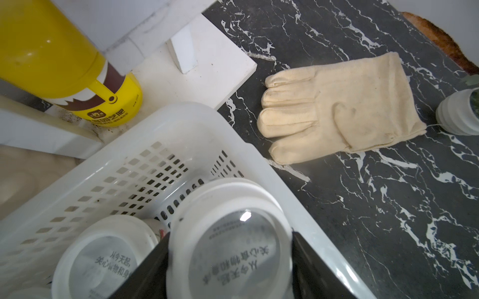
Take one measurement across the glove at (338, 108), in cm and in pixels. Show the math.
Actual size: about 12.9 cm
Edges: (331, 64), (346, 152)
Size in pixels = sqrt((346 - 331)^2 + (152 - 64)^2) = 89 px
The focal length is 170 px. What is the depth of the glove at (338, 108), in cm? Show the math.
Distance = focal length * actual size / size in pixels = 170 * 12.9 / 89 = 24.6 cm
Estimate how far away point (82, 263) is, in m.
0.121
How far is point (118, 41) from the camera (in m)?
0.074
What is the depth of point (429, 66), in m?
0.286
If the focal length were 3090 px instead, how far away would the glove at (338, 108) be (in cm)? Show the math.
Distance = focal length * actual size / size in pixels = 3090 * 12.9 / 89 = 447.9 cm
